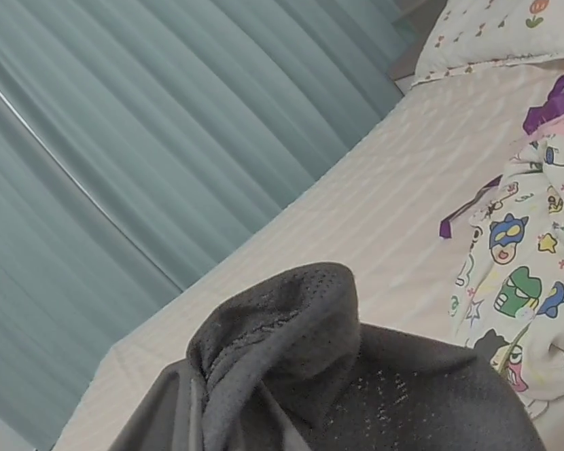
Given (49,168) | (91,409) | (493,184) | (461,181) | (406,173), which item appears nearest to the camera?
(493,184)

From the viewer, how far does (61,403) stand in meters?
1.759

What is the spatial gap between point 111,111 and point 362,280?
1264 mm

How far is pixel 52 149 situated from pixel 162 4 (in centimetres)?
82.2

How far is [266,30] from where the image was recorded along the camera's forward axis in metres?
1.353

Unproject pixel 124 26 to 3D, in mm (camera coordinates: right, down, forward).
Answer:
(-640, -846, 1239)

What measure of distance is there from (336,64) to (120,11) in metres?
0.970

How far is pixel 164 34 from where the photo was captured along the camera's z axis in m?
1.282

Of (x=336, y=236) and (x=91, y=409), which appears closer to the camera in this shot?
(x=336, y=236)

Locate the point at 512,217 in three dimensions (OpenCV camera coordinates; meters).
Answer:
(0.241, -0.003, 0.349)

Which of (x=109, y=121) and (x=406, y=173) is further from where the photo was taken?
(x=109, y=121)

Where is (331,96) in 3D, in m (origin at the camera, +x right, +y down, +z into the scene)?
(0.227, -0.547, 1.476)

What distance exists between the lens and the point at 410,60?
4.572 feet

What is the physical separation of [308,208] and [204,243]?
2.168 feet

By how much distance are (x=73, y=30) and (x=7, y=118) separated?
528mm

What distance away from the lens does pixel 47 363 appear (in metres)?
1.661

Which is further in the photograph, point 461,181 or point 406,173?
point 406,173

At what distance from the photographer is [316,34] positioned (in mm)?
1395

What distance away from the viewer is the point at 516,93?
0.637 meters

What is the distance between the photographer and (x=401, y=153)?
2.868 ft

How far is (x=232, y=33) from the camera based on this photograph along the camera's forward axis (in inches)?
52.40

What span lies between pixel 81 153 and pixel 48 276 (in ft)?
2.177

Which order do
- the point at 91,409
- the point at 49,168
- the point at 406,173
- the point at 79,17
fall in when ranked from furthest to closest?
the point at 49,168 → the point at 79,17 → the point at 91,409 → the point at 406,173
